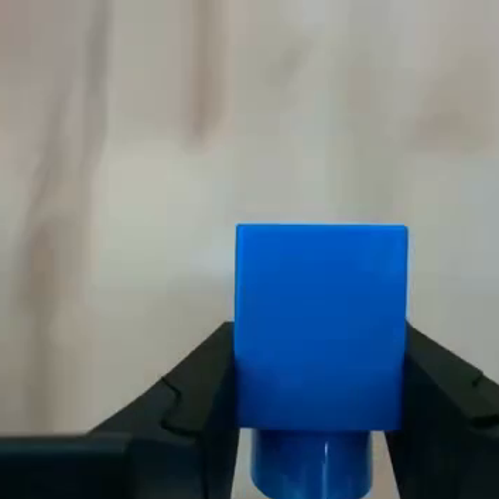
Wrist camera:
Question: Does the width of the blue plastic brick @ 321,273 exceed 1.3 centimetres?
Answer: Yes.

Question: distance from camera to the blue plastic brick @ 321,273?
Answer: 0.082 metres, roughly.

